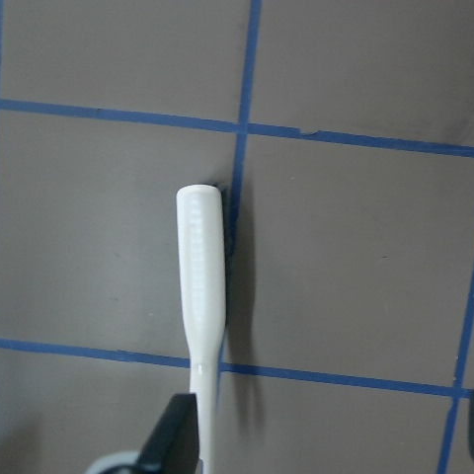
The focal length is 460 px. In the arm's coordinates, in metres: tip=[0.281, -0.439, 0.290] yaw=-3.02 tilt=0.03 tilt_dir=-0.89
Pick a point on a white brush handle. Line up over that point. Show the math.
White brush handle: pixel (199, 207)
Where the gripper would land: (316, 277)
Offset right in the picture: about -0.099 m
Offset up in the picture: about 0.071 m
Picture right, in the arm's axes = (cos(yaw), sin(yaw)) = (cos(-3.02), sin(-3.02)) = (-0.993, -0.121)
Picture up, in the arm's axes = (-sin(yaw), cos(yaw)) = (0.121, -0.993)
Move = offset right * picture right + offset up * picture up = -0.099 * (-0.993, -0.121) + 0.071 * (0.121, -0.993) = (0.107, -0.059) m
New position = tip + move = (0.281, -0.439) + (0.107, -0.059) = (0.388, -0.498) m
Length of the move = sqrt(0.107^2 + (-0.059)^2) = 0.122 m
Lined up already (within 0.02 m)? 0.122 >= 0.02, so no
